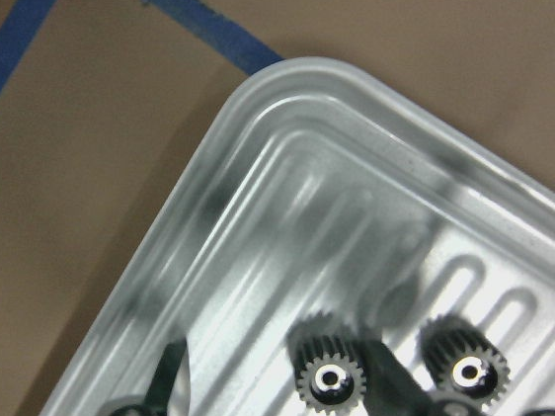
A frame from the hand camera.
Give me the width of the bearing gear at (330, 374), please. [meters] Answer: I'd put it at 0.020 m.
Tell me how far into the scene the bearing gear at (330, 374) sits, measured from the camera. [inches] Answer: Its depth is about 5.6 in.
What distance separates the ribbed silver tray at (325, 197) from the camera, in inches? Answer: Close to 5.5 in.
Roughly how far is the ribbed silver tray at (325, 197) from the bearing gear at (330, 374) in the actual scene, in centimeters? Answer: About 5.5 cm, straight-line.
